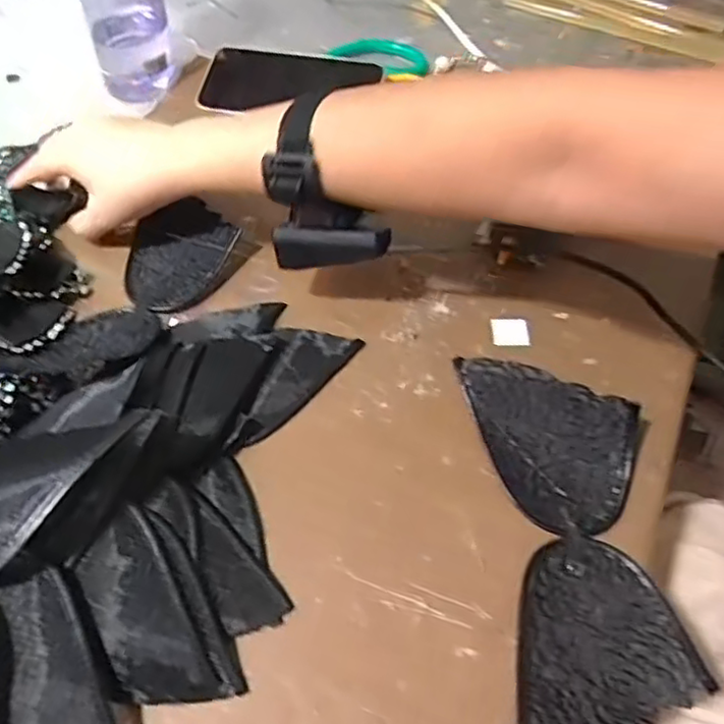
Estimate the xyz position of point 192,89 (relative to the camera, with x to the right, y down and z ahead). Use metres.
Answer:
(-0.154, -0.246, 0.572)

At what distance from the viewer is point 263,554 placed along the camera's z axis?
370 millimetres

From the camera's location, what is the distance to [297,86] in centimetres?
58.5

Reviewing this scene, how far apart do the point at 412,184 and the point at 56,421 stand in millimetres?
232

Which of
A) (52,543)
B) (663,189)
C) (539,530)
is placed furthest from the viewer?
(539,530)

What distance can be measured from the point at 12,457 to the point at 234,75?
0.404m

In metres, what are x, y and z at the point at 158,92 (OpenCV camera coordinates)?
(-0.193, -0.253, 0.593)

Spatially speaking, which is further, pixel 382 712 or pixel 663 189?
pixel 382 712

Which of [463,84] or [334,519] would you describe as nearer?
[463,84]

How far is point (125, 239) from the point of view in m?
0.487

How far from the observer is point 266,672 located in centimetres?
34.3

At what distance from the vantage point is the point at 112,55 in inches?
21.57

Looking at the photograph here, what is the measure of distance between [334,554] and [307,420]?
81 mm

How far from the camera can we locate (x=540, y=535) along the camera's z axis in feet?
1.277

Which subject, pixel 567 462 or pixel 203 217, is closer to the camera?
pixel 567 462

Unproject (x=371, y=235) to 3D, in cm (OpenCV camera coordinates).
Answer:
(0.3, -7.6, 40.0)

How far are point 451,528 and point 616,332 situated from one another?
0.592ft

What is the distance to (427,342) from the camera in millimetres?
455

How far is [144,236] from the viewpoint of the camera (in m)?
0.485

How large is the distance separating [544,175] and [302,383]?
0.190 meters

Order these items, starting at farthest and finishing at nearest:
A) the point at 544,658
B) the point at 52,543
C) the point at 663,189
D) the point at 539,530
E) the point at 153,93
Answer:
the point at 153,93 → the point at 539,530 → the point at 544,658 → the point at 52,543 → the point at 663,189

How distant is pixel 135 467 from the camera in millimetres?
352

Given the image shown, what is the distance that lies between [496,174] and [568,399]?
0.487 feet
